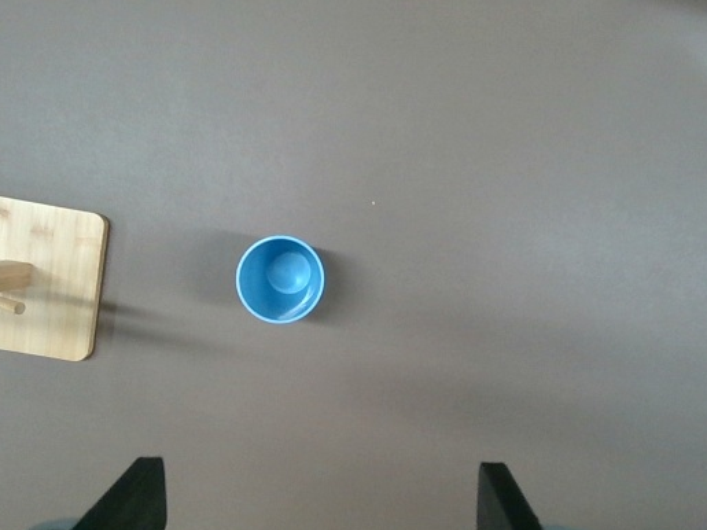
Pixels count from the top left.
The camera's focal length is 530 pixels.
- Where along the depth axis is point x=220, y=227, counting from the camera?
(A) 102.7 cm
(B) 183.2 cm
(C) 57.6 cm
- C
- Where along the depth axis is the cup at x=279, y=279, counting from the camera?
(A) 37.8 cm
(B) 58.0 cm
(C) 136.3 cm
(D) 88.9 cm
- B
- Where along the depth axis is point x=680, y=102, counting from the camera?
(A) 41.8 cm
(B) 59.3 cm
(C) 29.5 cm
(D) 20.8 cm
- B
- Where along the depth axis is point x=284, y=256, counting from the camera?
(A) 57.6 cm
(B) 84.9 cm
- A
